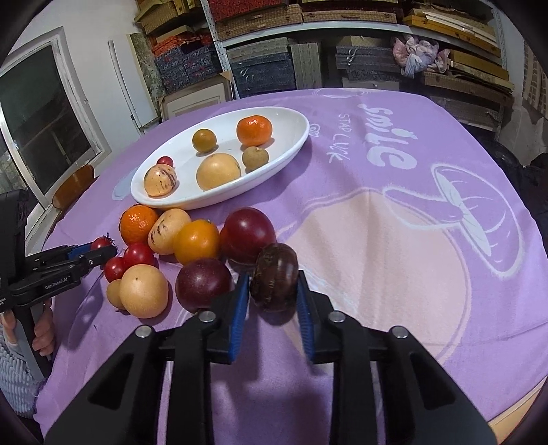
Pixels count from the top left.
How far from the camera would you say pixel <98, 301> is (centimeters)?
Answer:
16.1
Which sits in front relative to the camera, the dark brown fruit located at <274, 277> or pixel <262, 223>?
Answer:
dark brown fruit located at <274, 277>
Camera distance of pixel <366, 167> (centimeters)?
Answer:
21.0
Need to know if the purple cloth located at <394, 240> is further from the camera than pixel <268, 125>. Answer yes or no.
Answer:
No.
